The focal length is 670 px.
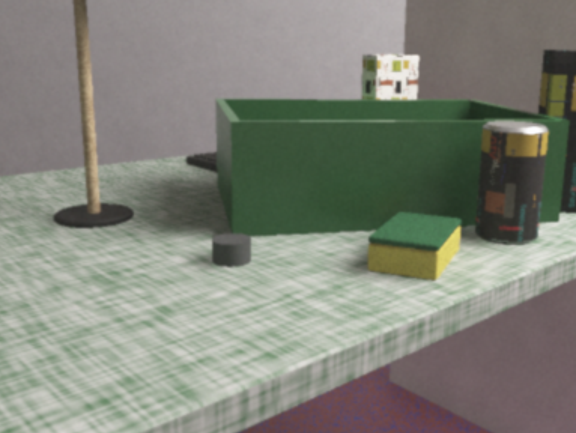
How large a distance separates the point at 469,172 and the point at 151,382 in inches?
17.69

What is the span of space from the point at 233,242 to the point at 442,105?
0.483m

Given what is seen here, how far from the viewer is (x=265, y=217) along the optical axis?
707 millimetres

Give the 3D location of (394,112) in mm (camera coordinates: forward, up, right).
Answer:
(958, 151, 154)

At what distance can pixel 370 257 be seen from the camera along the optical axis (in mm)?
598

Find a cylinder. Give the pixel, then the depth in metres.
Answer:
[230, 250], 0.613 metres

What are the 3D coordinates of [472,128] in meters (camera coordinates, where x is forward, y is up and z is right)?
(0.718, 0.097, 0.202)

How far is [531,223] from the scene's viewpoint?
67.2cm

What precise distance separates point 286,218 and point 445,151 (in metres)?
0.189

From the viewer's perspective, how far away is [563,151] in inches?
29.25

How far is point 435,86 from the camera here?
1.433m

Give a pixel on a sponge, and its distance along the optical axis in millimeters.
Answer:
[414,245], 577 millimeters

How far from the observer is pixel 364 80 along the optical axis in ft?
3.416

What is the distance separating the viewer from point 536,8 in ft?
3.995

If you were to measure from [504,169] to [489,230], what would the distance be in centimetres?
6.8

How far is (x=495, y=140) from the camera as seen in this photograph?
0.659 metres
